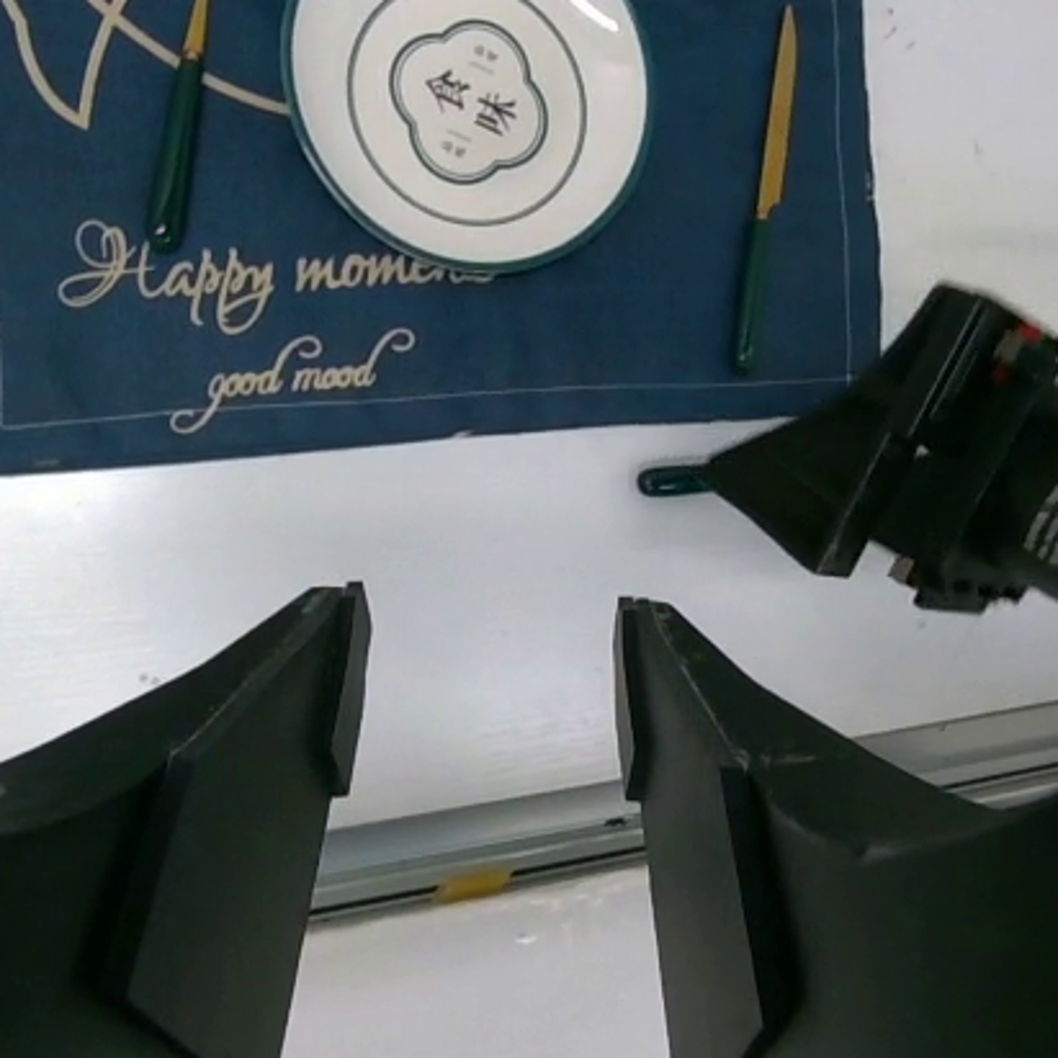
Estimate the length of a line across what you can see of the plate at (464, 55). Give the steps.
Physical span ≈ 17.7 cm
Opposite edges: (287, 78), (647, 78)
Span in pixels = 647 − 287 = 360 px
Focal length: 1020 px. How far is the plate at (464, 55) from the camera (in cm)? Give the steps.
Depth = focal length × physical span ÷ span in pixels = 1020 × 17.7 ÷ 360 = 50.1 cm
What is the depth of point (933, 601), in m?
0.345
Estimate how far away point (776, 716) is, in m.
0.097
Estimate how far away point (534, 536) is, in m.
0.510
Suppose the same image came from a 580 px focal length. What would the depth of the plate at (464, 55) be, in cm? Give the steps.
Depth = focal length × physical span ÷ span in pixels = 580 × 17.7 ÷ 360 = 28.5 cm
